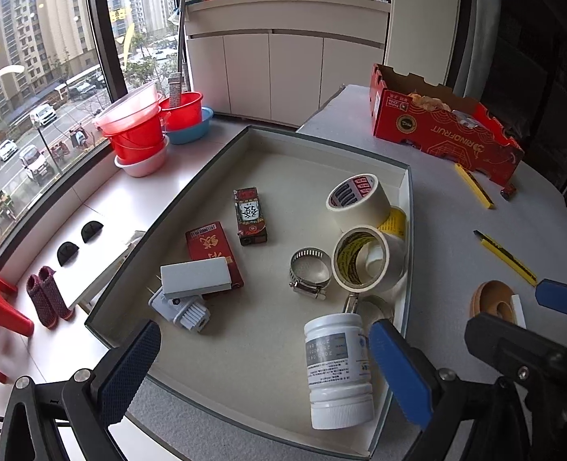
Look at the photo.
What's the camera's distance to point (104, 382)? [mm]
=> 53 mm.
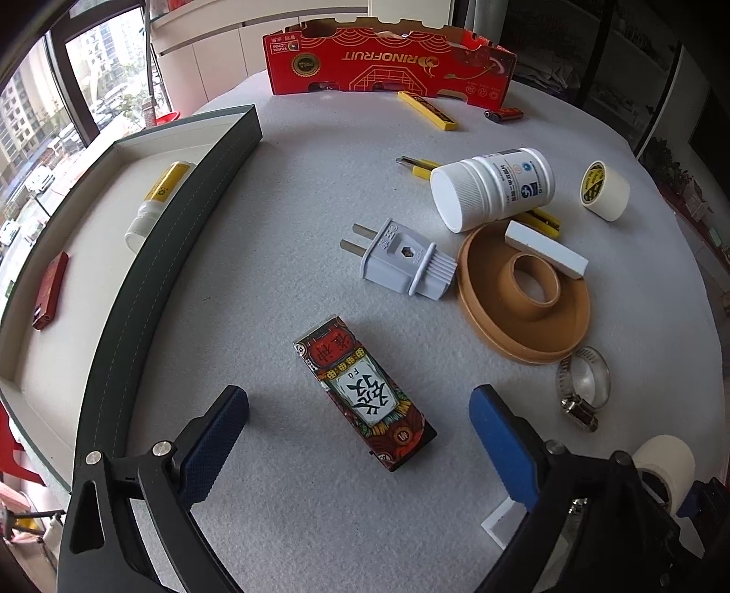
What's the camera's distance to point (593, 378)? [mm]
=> 114 mm.
